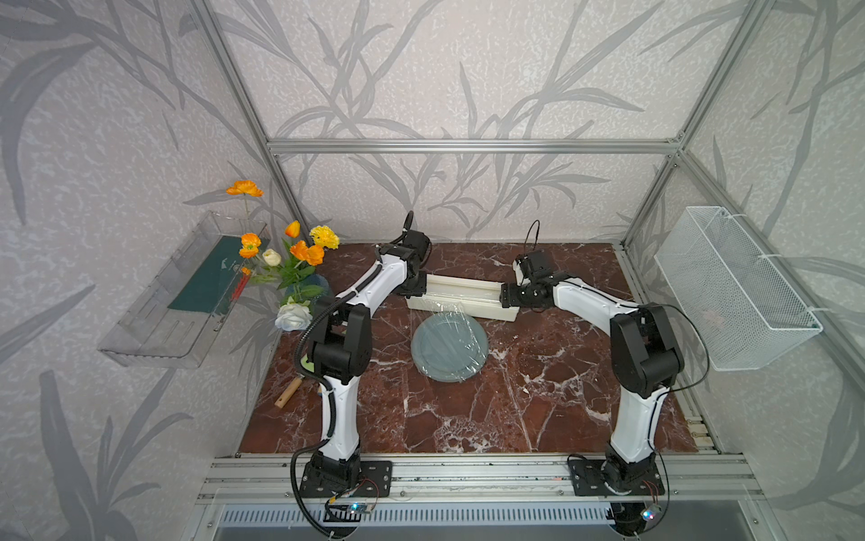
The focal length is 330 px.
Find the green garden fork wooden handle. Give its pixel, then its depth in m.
(293, 386), 0.868 m
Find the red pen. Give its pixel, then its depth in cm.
(242, 284), 70.8 cm
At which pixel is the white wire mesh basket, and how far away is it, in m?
(744, 308), 0.632 m
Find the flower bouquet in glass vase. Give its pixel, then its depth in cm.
(297, 273), 85.4 cm
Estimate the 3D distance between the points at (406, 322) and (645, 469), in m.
0.682
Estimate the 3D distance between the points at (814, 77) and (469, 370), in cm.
94.1
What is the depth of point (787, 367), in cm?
67.7
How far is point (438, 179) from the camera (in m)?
1.076
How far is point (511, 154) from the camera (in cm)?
101.2
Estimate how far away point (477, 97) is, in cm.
88.1
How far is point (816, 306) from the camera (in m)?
0.608
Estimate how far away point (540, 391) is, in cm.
88.1
